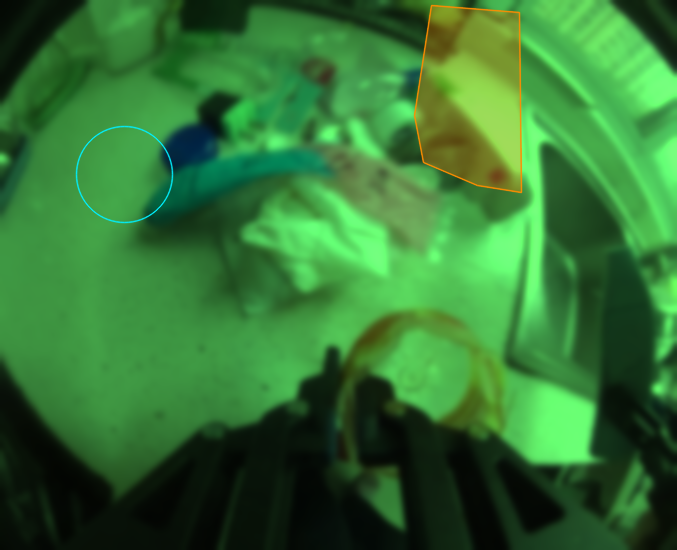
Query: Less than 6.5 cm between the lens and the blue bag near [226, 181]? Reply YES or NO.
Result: NO
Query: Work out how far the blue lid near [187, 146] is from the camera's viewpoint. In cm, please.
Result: 15.8 cm
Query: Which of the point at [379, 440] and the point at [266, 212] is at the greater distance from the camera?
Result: the point at [266, 212]
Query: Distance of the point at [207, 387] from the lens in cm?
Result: 12.9 cm
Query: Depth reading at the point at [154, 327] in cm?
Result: 13.0 cm
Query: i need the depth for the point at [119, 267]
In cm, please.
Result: 13.2 cm
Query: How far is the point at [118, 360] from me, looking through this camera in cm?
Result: 12.0 cm
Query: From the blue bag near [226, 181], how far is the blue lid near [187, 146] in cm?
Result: 6.6 cm
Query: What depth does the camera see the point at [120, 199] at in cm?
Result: 14.5 cm
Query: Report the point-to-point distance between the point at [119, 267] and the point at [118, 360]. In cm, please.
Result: 5.9 cm
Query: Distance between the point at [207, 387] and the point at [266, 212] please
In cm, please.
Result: 10.5 cm
